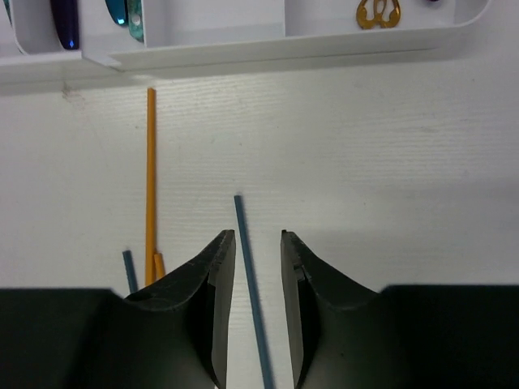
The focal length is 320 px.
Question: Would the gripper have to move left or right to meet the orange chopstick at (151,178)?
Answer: left

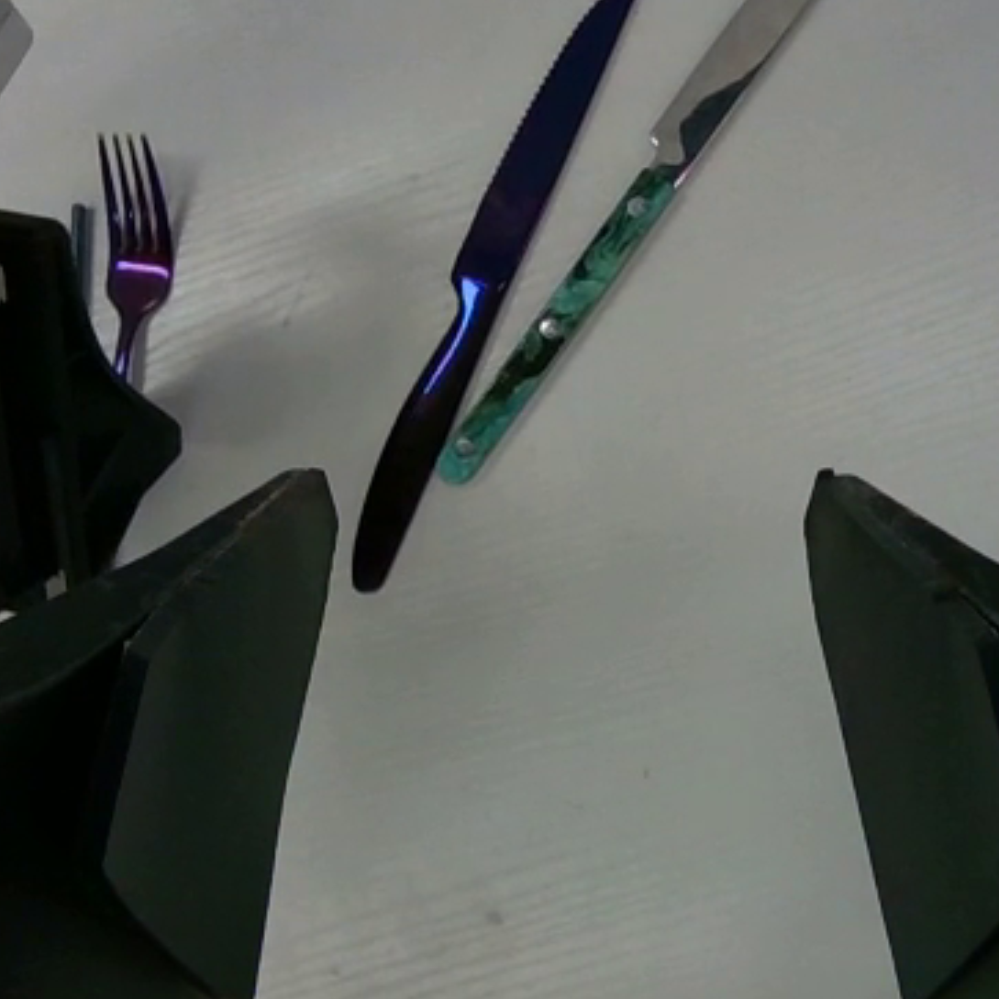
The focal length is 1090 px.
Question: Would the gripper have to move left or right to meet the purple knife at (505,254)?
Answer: left

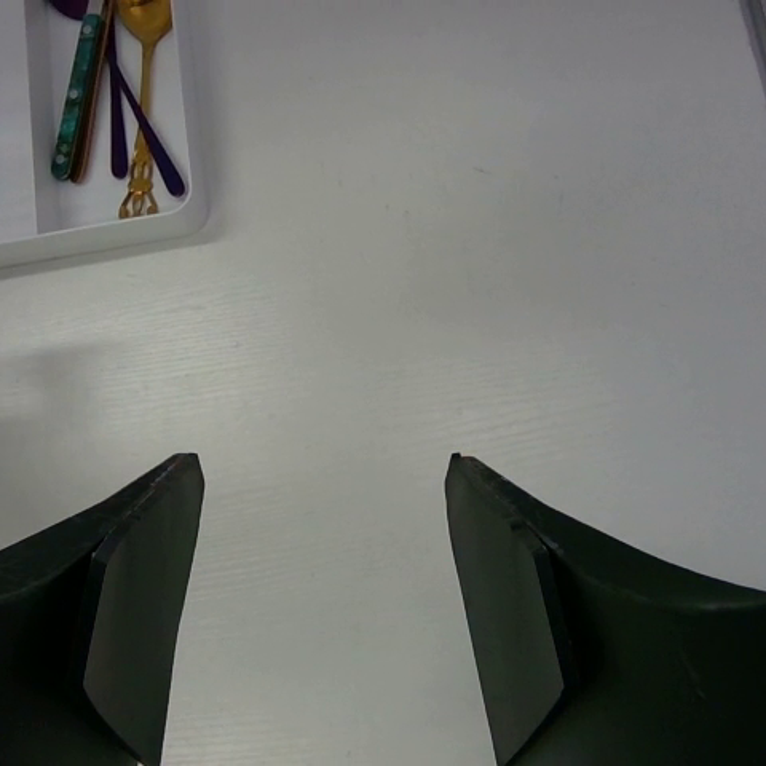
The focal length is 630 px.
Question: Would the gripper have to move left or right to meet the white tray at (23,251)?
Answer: left

